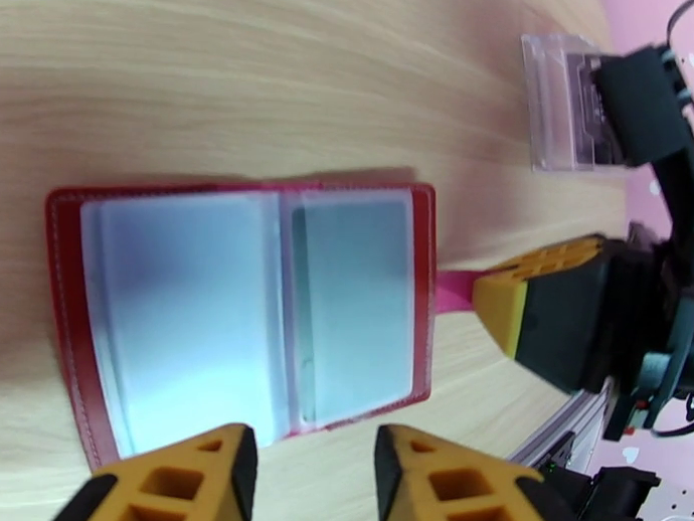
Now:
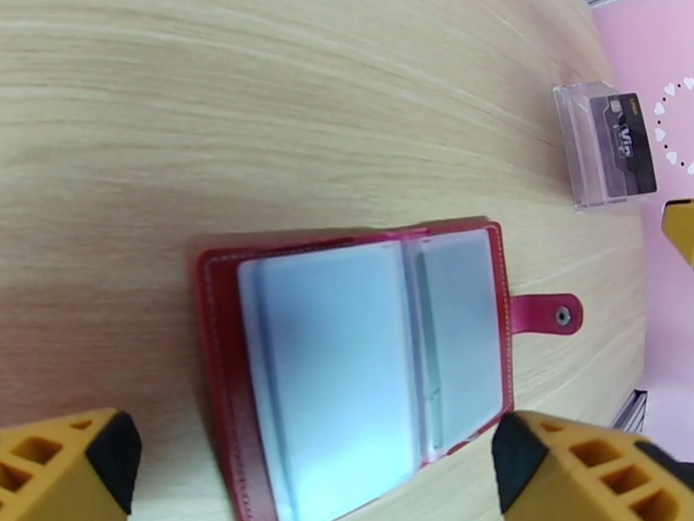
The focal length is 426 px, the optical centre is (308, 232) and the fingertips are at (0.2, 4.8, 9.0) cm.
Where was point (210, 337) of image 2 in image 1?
[54, 271]
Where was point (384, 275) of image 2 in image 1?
[248, 228]
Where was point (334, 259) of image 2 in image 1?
[186, 207]
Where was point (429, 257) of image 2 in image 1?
[313, 214]
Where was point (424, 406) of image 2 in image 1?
[295, 374]
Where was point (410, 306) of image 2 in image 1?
[283, 265]
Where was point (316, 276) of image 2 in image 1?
[161, 224]
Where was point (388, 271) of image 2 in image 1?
[253, 224]
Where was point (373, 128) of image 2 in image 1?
[243, 69]
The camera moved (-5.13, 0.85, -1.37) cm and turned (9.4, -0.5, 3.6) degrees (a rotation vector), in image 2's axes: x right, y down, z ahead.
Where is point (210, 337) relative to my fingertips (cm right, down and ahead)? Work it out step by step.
Same point in image 1: (54, 271)
Lens distortion: too large to triangulate
Estimated depth: about 11.5 cm
Right of the camera: about -2.8 cm
Down from the camera: about 2.9 cm
Offset = (right, down, depth) - fingertips = (-2.8, 2.9, 11.5) - (0.2, 4.8, 9.0) = (-3.0, -1.9, 2.5) cm
Would the fingertips close on that exact spot? no
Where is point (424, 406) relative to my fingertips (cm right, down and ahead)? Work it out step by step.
Same point in image 1: (295, 374)
Lens distortion: too large to triangulate
Estimated depth: about 15.3 cm
Right of the camera: about 4.6 cm
Down from the camera: about 6.9 cm
Offset = (right, down, depth) - fingertips = (4.6, 6.9, 15.3) - (0.2, 4.8, 9.0) = (4.4, 2.1, 6.3) cm
Would the fingertips close on that exact spot? no
